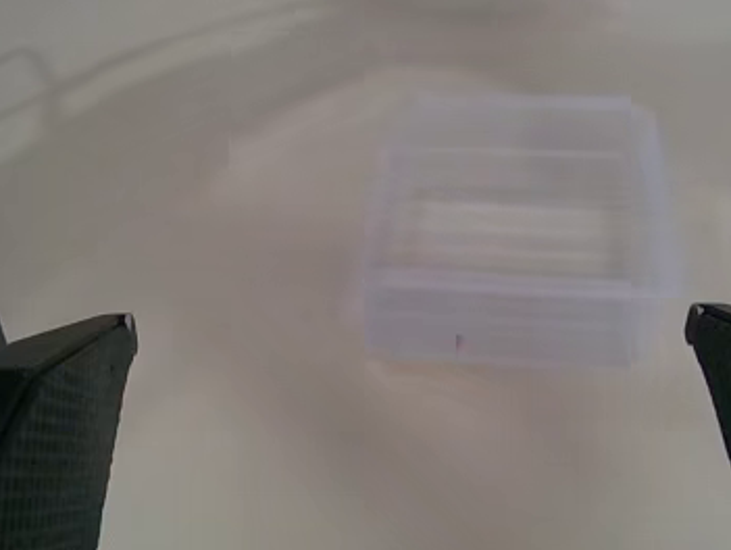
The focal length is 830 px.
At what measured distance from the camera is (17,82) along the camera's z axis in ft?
1.43

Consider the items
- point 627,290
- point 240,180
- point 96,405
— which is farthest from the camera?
point 240,180

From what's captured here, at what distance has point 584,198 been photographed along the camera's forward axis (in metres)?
0.34

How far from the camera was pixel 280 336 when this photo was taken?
300 millimetres

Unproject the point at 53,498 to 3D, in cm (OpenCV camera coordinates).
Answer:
(-2.8, 2.0, 7.5)

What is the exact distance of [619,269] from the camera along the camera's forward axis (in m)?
0.31

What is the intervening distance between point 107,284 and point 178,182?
64 millimetres

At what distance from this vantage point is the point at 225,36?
45.4 cm

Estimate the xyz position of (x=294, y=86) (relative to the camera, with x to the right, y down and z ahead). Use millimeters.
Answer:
(-37, -95, 416)

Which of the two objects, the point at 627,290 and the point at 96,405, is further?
the point at 627,290

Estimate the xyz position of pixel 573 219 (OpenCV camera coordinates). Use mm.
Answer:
(81, -22, 330)

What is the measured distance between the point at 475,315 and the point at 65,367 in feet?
0.71

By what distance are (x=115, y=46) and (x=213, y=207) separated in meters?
0.16

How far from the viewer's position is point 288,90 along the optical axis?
0.41 meters

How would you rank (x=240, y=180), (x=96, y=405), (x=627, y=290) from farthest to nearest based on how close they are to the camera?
(x=240, y=180), (x=627, y=290), (x=96, y=405)

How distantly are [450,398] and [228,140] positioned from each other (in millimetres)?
180

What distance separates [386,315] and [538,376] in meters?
0.06

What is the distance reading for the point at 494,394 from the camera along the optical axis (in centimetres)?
27.5

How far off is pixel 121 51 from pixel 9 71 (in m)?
0.06

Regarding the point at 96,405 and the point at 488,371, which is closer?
the point at 96,405

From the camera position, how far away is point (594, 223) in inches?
12.88

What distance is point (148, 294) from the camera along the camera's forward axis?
323 millimetres

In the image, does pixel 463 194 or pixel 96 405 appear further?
pixel 463 194
